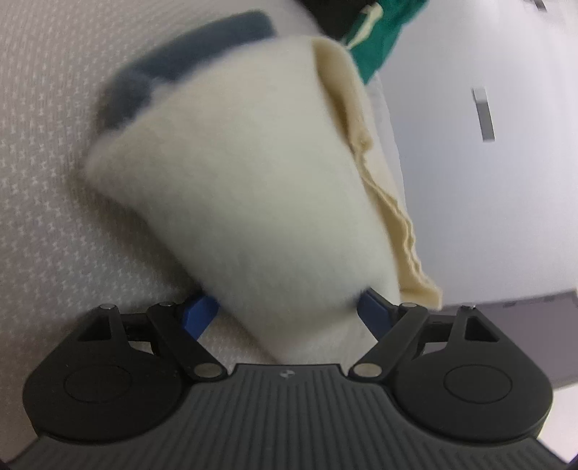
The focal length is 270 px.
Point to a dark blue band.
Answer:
(173, 68)

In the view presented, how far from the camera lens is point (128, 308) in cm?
9.9

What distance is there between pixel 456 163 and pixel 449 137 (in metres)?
0.16

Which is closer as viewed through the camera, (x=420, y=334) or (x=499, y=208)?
(x=420, y=334)

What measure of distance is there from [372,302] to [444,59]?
1652 mm

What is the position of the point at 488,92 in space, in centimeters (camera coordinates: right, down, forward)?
(115.4, -78.6, 108.2)

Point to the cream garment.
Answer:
[249,202]

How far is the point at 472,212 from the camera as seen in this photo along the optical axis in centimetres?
141.1

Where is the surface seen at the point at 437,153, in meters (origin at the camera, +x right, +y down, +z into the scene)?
(0.885, -0.442, 1.382)

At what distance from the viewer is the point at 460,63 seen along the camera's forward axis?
108.9 centimetres

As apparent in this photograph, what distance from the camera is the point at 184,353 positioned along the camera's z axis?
66 millimetres

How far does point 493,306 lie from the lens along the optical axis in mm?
1520

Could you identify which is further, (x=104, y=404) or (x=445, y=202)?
(x=445, y=202)

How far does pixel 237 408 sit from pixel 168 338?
0.04m

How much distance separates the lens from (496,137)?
3.822 ft

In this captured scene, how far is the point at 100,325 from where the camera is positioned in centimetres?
7.5

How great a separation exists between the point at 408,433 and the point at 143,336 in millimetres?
91

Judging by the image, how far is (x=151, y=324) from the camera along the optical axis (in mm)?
81

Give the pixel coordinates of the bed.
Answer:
[47,152]

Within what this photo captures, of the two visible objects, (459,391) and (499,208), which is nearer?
(459,391)
